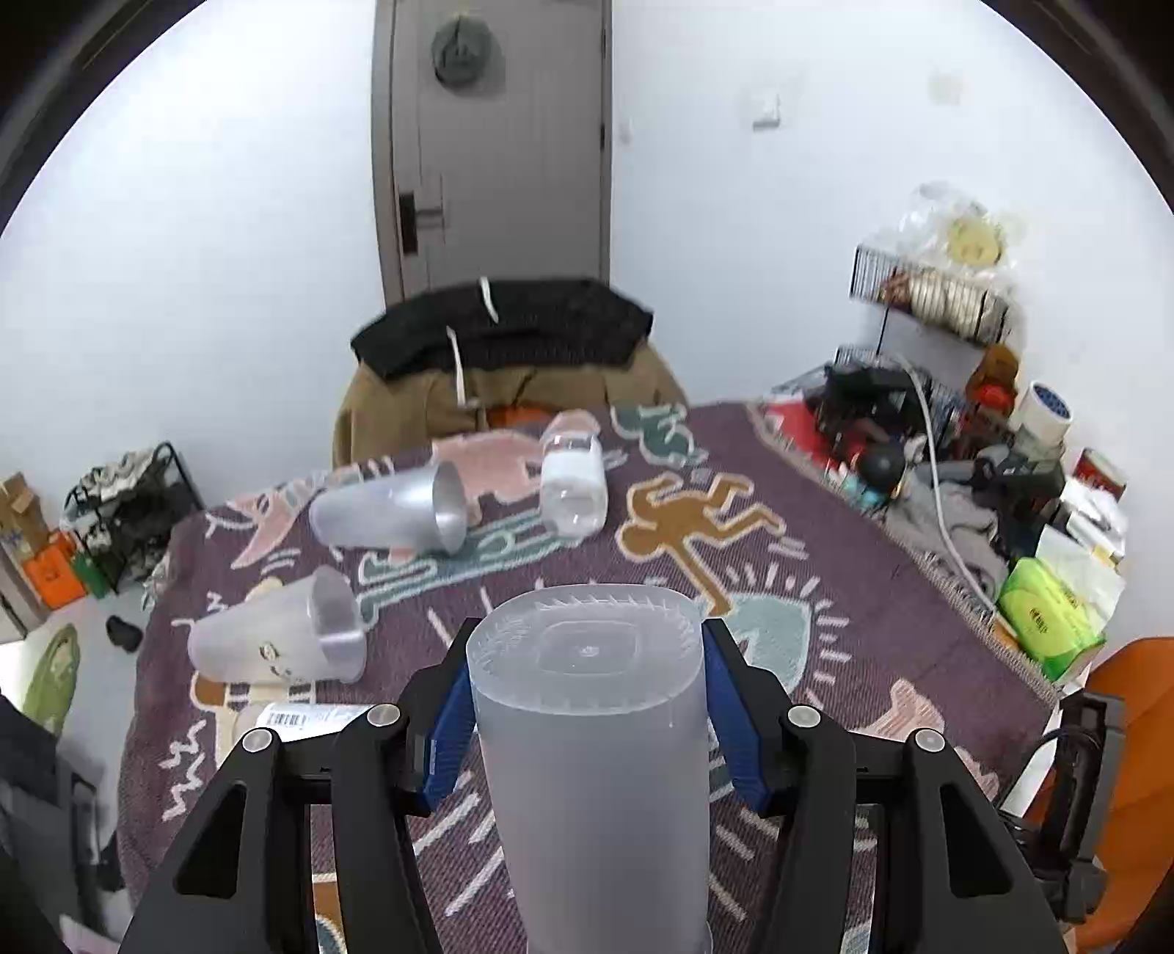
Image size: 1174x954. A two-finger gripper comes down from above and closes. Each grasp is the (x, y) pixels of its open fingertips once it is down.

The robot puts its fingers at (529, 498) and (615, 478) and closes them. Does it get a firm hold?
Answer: Yes

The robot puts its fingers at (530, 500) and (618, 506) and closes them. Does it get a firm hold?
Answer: Yes

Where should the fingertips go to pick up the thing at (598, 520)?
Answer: [[533, 483], [613, 482]]

